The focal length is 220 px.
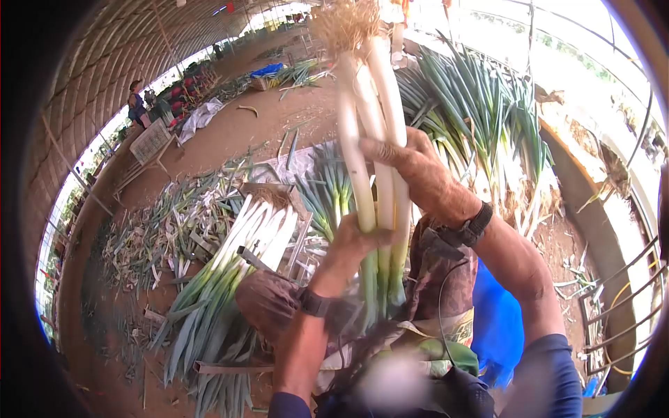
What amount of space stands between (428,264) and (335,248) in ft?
0.76

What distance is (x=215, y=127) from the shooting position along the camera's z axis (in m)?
2.21

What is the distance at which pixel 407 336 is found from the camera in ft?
1.41

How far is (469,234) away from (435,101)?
3.087ft

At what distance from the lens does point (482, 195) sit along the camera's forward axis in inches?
31.59

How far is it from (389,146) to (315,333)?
11.78 inches

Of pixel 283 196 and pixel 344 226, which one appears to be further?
pixel 283 196

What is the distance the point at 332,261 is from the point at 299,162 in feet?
4.24

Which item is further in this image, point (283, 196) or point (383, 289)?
point (283, 196)

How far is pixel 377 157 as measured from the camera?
0.771ft

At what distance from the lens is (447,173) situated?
224 mm

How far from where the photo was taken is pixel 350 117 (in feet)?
0.77

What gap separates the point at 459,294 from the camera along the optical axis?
1.313 feet

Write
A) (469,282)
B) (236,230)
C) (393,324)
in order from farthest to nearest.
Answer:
(236,230) → (393,324) → (469,282)

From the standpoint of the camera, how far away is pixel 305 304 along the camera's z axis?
0.31 m

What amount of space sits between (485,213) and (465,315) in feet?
0.97

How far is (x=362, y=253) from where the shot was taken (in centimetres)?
31.1

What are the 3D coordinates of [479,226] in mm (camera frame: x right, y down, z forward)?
(161, 17, 231)

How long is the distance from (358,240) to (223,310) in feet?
1.60

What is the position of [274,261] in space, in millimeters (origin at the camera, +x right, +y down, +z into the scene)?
(-279, 183, 748)

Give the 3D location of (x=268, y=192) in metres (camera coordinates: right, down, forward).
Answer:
(-0.340, -0.086, 0.853)

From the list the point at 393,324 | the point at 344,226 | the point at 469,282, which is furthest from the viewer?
the point at 393,324
